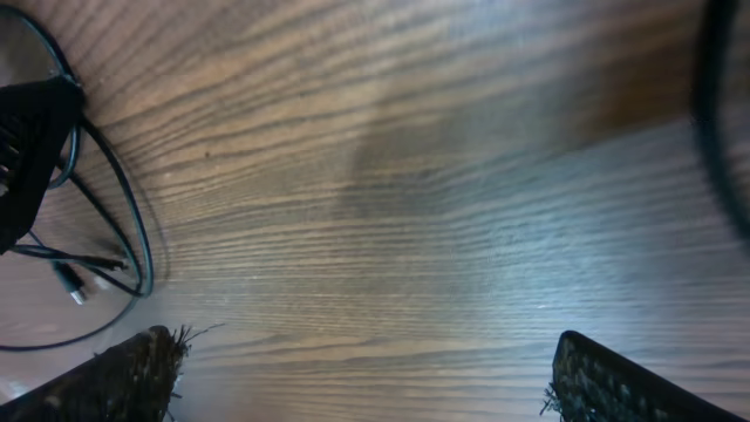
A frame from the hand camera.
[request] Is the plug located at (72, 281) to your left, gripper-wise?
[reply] Yes
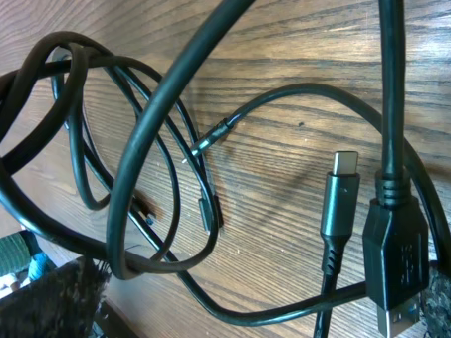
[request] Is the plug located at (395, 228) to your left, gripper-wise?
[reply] No
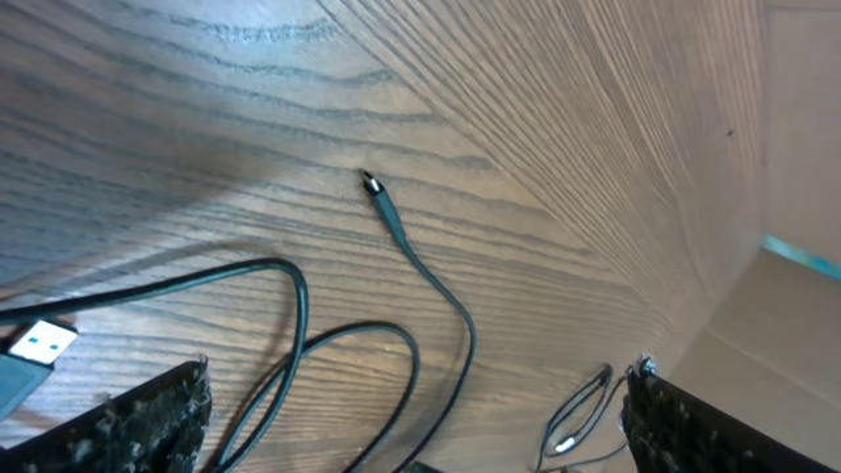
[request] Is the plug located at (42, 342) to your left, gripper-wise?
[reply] Yes
